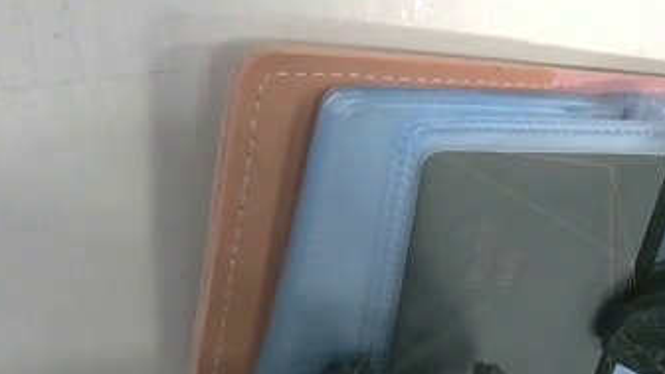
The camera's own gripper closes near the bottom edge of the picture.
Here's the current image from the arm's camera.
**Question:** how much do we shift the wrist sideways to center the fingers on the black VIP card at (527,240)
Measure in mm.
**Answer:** 24 to the right

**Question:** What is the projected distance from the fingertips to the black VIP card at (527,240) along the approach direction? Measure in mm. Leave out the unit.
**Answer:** 18

